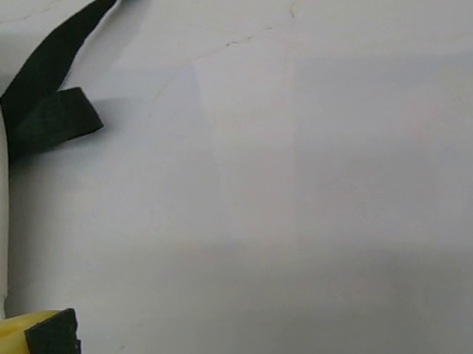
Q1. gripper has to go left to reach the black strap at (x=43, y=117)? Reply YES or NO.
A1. YES

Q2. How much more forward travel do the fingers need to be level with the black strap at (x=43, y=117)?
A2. Approx. 0.158 m.

